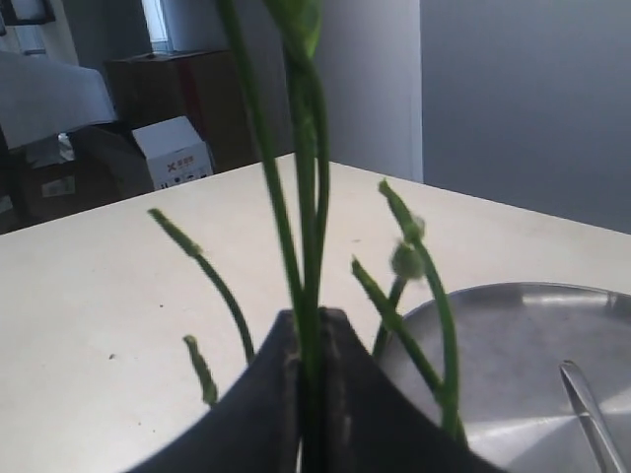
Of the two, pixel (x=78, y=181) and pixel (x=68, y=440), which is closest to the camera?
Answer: pixel (x=68, y=440)
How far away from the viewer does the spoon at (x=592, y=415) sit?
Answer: roughly 295 millimetres
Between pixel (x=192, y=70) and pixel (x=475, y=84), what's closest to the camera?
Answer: pixel (x=475, y=84)
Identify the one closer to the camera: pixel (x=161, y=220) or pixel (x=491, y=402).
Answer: pixel (x=491, y=402)
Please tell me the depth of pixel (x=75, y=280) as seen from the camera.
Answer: roughly 527 millimetres
